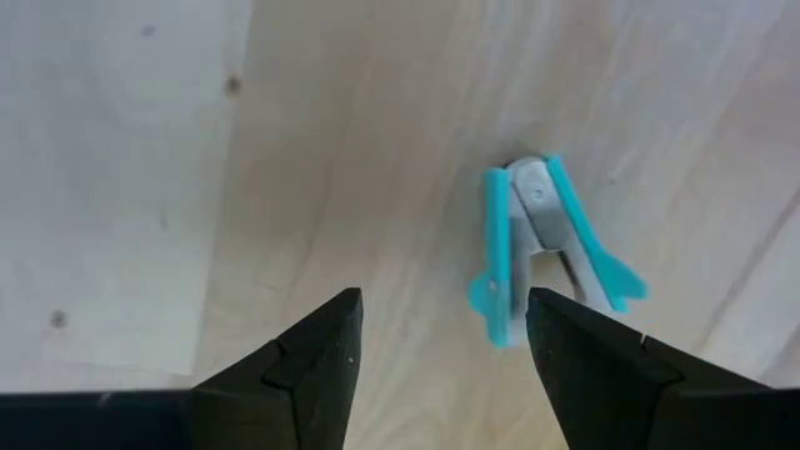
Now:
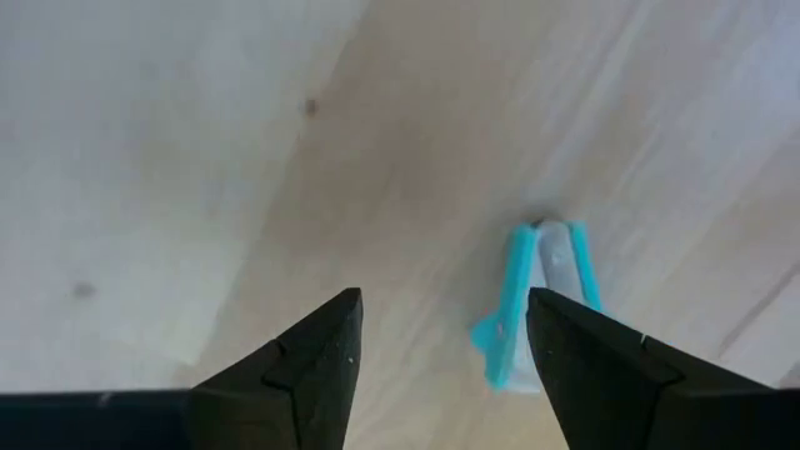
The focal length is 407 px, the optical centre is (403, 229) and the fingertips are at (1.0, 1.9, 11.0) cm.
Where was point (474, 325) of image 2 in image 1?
[468, 287]
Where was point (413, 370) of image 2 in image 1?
[413, 344]
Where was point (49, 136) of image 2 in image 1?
out of view
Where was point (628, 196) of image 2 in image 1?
[605, 115]
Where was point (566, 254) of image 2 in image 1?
[547, 190]
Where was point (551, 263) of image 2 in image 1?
[532, 203]
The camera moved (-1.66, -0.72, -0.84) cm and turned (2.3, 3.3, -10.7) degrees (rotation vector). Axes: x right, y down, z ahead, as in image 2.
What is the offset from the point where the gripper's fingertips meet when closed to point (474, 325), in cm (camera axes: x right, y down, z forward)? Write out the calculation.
In image 1: (468, 287)
Lens distortion: small
Without the rotation = (468, 287) rotated by (-2.3, -3.3, 10.7) degrees = (431, 312)
Disparity in x = 431 − 474 = -43 px
Pixels from centre = 431 − 403 = 28 px
Depth = (focal length × move right − pixels from centre × move ahead) / disparity = (407 × (-1.66) − 28 × (-0.84)) / (-43) = (-675.62 − (-23.52)) / (-43) = -652.1 / (-43) = 15.2 cm
Right of the camera = (x − centre x) × depth / focal length = (474 − 403) × 15.2 / 407 = 2.7 cm
Down from the camera = (y − centre y) × depth / focal length = (325 − 229) × 15.2 / 407 = 3.6 cm
From the fingertips = (right, down, depth) − fingertips = (2.7, 3.6, 15.2) − (1.0, 1.9, 11.0) = (1.7, 1.7, 4.2) cm
Between the fingers? no
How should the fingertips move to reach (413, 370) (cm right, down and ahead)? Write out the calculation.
In image 1: (413, 344)
Lens distortion: small
Without the rotation = (413, 344) rotated by (-2.3, -3.3, 10.7) degrees = (366, 360)
Disparity in x = 366 − 413 = -47 px
Pixels from centre = 366 − 403 = -37 px
Depth = (focal length × move right − pixels from centre × move ahead) / disparity = (407 × (-1.66) − (-37) × (-0.84)) / (-47) = (-675.62 − 31.08) / (-47) = -706.7 / (-47) = 15.0 cm
Right of the camera = (x − centre x) × depth / focal length = (413 − 403) × 15.0 / 407 = 0.4 cm
Down from the camera = (y − centre y) × depth / focal length = (370 − 229) × 15.0 / 407 = 5.2 cm
From the fingertips = (right, down, depth) − fingertips = (0.4, 5.2, 15.0) − (1.0, 1.9, 11.0) = (-0.6, 3.3, 4.0) cm
Between the fingers? no
